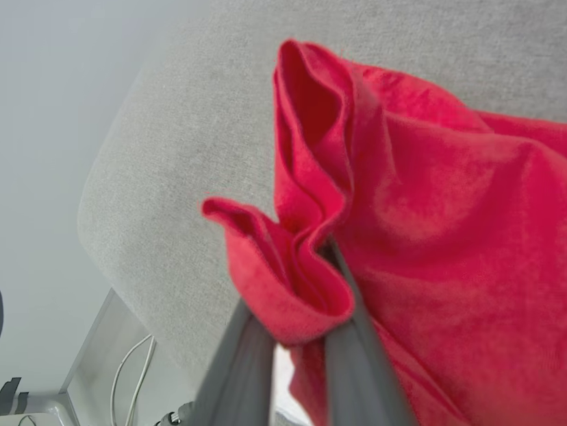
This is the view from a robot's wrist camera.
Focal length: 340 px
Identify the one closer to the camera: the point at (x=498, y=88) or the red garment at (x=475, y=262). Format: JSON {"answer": "red garment at (x=475, y=262)"}
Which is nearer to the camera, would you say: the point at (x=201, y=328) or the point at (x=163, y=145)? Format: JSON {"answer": "point at (x=201, y=328)"}
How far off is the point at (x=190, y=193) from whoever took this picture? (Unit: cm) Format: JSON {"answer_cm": 30}
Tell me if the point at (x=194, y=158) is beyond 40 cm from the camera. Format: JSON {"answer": false}
